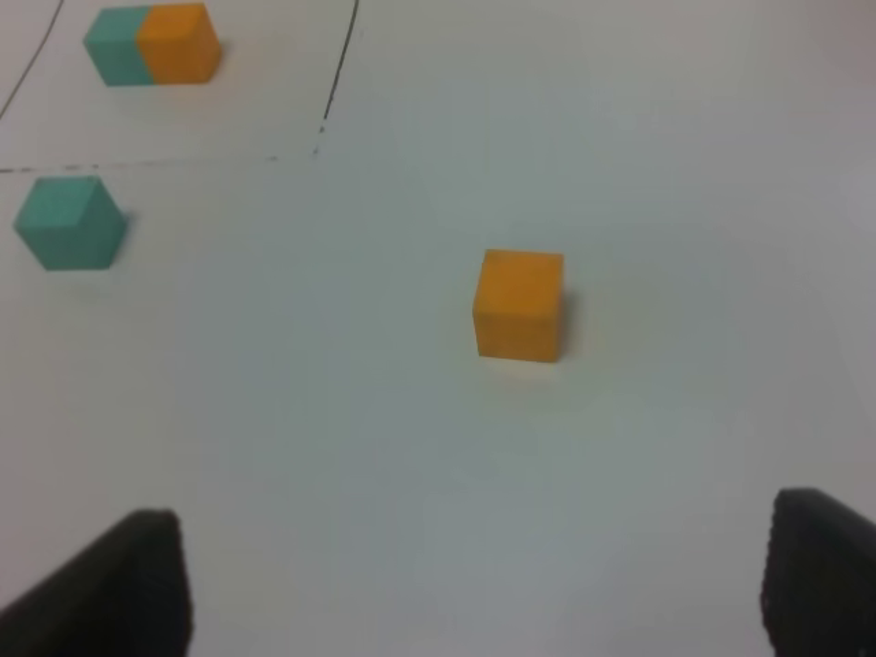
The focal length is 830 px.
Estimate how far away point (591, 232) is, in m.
0.47
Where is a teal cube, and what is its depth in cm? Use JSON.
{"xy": [67, 221], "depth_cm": 47.3}
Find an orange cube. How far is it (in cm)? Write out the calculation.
Position in the image: (520, 305)
Edge pixels: (515, 359), (522, 251)
Apparent size = √((522 − 515)² + (359 − 251)²) = 108 px
Actual size ≈ 5.4 cm
Depth = focal length × actual size ÷ apparent size = 830 × 5.4 ÷ 108 = 41.5 cm
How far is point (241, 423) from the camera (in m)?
0.42
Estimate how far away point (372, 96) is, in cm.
57.1
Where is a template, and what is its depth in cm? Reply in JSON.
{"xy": [149, 44], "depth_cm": 57.2}
